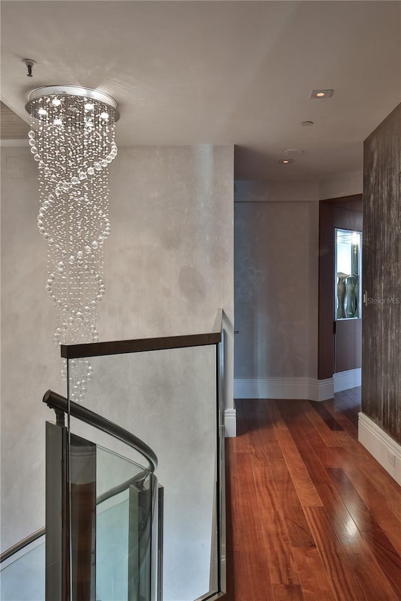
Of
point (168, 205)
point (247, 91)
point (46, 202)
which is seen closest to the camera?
point (247, 91)

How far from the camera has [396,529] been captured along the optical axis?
8.13 ft

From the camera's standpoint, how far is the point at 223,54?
2430mm

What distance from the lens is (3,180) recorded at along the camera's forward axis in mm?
4324

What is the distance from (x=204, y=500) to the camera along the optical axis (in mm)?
2174

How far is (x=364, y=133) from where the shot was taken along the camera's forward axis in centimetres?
369

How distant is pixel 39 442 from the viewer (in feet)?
14.2

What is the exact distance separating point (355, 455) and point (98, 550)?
269 cm

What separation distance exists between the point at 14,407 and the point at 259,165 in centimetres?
348

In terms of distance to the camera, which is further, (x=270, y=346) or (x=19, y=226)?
(x=270, y=346)

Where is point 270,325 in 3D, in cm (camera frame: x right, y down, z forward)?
(88, 31, 557)

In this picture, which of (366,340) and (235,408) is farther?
(235,408)

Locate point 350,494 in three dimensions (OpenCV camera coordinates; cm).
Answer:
(97, 126, 290)

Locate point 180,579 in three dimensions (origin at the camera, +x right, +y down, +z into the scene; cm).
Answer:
(-10, 140, 225)

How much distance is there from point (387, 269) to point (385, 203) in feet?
1.64

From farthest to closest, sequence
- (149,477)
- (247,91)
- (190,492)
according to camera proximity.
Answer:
(247,91), (190,492), (149,477)

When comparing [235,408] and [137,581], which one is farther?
[235,408]

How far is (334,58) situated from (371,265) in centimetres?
168

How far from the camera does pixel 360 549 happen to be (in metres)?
2.29

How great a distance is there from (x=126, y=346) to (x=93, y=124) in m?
2.45

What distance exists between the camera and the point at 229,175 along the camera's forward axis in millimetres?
4117

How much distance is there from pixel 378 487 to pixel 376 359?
3.17 feet

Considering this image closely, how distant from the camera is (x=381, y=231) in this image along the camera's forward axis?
3.40 metres
